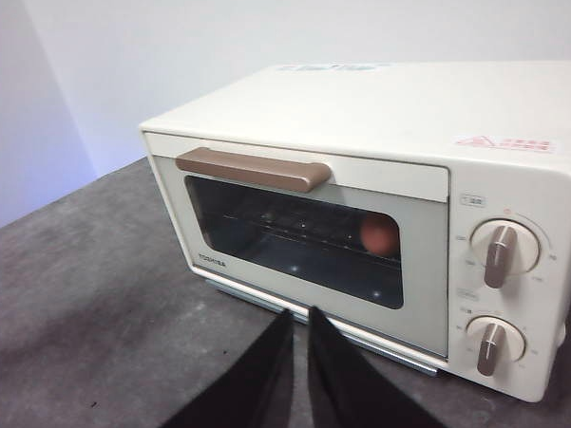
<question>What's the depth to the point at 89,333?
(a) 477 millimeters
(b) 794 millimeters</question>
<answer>(a) 477 millimeters</answer>
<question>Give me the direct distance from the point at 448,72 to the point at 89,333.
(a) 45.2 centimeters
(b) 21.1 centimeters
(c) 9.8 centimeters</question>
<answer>(a) 45.2 centimeters</answer>
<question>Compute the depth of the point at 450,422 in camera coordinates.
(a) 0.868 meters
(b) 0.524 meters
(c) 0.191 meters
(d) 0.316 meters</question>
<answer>(d) 0.316 meters</answer>
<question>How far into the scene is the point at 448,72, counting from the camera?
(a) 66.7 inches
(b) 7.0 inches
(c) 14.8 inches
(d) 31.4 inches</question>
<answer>(c) 14.8 inches</answer>
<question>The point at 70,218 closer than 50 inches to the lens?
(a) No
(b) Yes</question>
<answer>(b) Yes</answer>
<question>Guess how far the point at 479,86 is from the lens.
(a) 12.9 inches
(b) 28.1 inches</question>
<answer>(a) 12.9 inches</answer>
